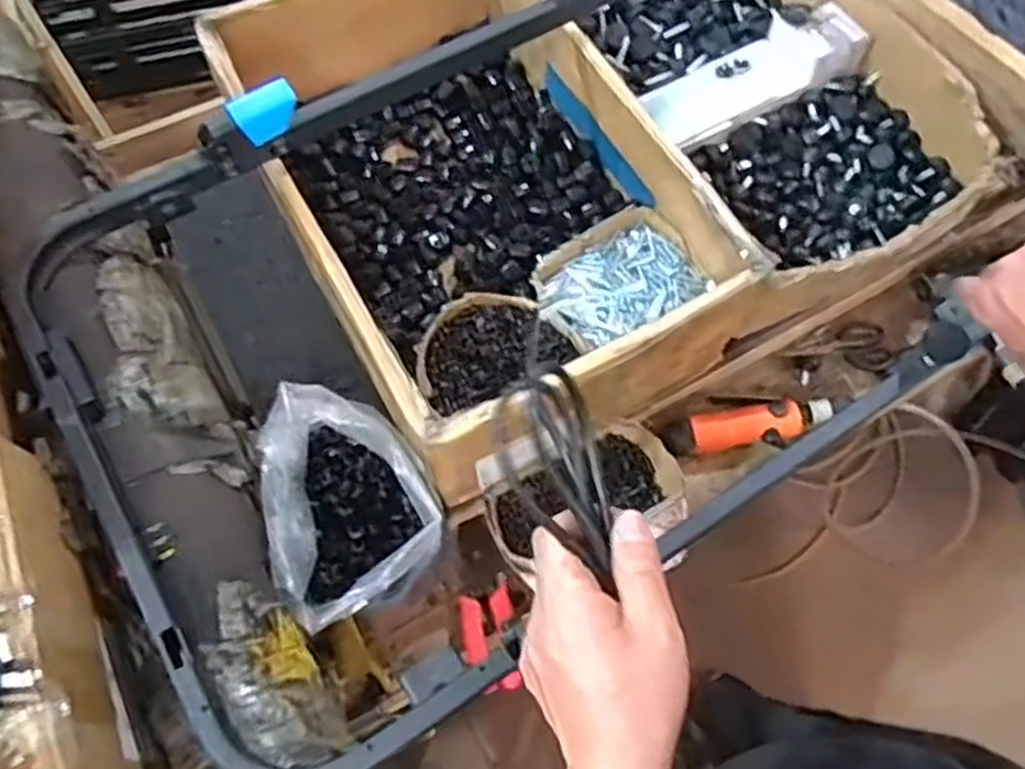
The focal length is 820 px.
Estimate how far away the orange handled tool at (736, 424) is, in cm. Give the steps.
Opposite edges: (659, 436), (834, 410)
True span across the line of sight ≈ 18.5 cm
Apparent span = √((834 - 659)² + (436 - 410)²) = 177 px
Depth = focal length · true span / apparent span = 820 · 18.5 / 177 = 85.7 cm
